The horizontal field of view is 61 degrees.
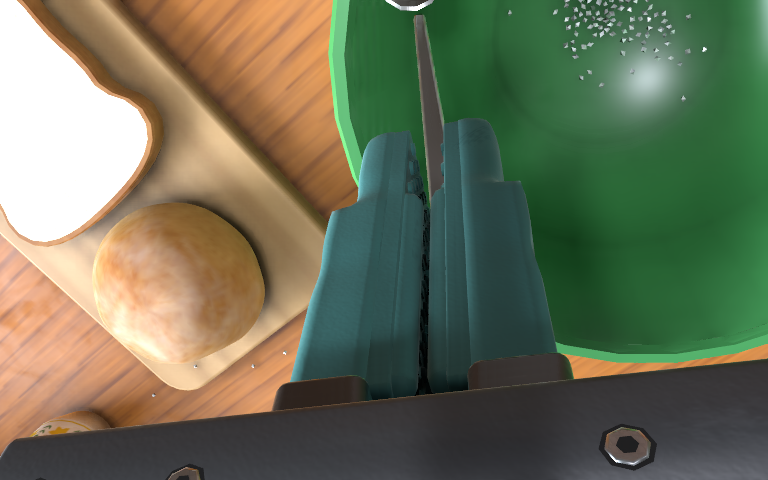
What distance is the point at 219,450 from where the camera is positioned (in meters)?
0.069

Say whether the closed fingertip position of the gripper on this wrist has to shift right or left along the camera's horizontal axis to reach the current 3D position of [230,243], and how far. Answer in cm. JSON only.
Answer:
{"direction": "left", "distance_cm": 9.1}

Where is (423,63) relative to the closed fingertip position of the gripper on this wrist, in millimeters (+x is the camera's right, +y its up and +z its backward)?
(-2, 31, -16)

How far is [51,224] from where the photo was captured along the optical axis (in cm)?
35.5

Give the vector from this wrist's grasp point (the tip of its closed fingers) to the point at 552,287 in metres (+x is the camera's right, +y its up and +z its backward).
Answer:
(0.059, -0.034, -0.127)

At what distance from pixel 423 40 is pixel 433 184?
3.9cm

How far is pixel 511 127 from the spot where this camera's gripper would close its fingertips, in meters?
0.183

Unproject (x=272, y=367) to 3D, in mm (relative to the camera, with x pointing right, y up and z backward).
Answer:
(-70, -80, -411)

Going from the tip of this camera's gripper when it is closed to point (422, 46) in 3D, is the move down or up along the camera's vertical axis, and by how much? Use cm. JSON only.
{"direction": "up", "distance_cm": 3.6}

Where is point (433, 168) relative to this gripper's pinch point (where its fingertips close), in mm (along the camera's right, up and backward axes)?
(0, 3, -9)

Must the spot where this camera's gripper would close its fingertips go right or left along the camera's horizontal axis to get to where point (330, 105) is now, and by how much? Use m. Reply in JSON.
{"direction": "left", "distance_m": 0.040}

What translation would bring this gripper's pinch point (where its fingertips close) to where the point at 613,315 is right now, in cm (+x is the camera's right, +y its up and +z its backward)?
(8.2, -4.5, -11.7)

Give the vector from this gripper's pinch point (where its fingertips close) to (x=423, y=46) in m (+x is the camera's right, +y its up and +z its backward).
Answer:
(-0.002, 0.036, -0.017)

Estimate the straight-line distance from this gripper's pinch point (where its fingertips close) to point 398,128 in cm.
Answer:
11.9

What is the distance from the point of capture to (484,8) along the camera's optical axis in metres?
0.304

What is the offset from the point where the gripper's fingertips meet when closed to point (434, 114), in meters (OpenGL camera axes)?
(0.000, 0.017, -0.012)

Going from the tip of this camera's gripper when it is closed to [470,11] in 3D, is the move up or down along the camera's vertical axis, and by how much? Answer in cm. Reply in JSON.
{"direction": "up", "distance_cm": 9.0}

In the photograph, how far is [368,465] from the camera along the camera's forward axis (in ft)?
0.207
